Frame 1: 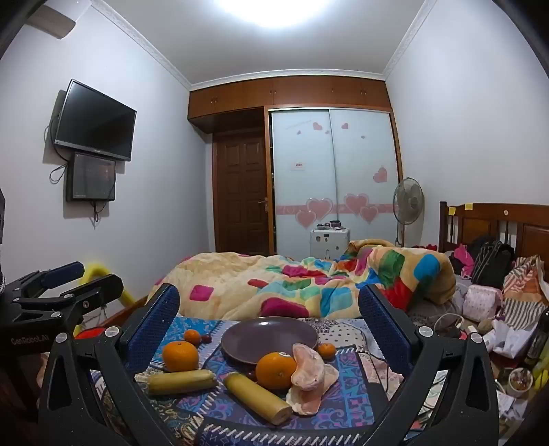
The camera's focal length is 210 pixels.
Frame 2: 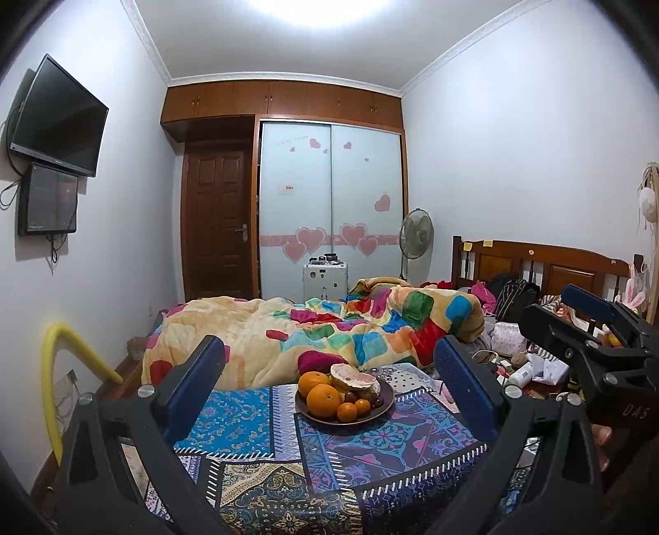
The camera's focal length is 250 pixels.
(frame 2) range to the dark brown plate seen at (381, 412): 0.39 m.
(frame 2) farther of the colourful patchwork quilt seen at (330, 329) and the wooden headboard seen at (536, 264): The wooden headboard.
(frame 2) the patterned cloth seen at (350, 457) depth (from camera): 0.30 m.
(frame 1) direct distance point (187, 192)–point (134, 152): 1.04 m.
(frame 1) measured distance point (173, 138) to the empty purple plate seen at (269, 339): 2.34 m.
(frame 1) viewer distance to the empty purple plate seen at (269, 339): 0.41 m.
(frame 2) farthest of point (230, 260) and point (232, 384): Point (230, 260).
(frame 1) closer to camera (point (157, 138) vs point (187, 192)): Point (157, 138).
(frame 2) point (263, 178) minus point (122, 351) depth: 0.94 m.
